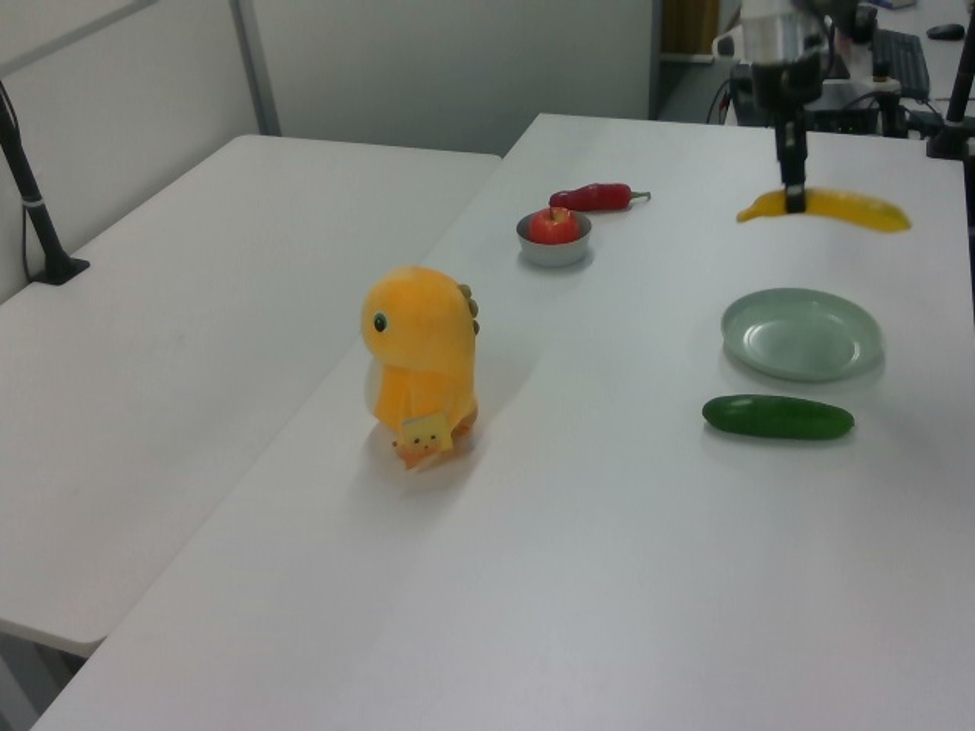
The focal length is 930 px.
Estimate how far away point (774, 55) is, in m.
1.019
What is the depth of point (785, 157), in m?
1.051
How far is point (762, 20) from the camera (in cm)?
100.7
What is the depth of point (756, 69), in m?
1.060
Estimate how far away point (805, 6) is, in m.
0.912
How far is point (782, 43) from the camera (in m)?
1.009
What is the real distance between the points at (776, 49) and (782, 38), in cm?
1.2
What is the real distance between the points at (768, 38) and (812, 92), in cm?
8.2
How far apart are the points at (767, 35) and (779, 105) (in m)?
0.079
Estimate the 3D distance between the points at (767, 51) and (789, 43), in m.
0.025
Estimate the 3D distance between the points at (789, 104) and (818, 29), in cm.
8.2
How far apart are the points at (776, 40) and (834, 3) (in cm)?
12.2
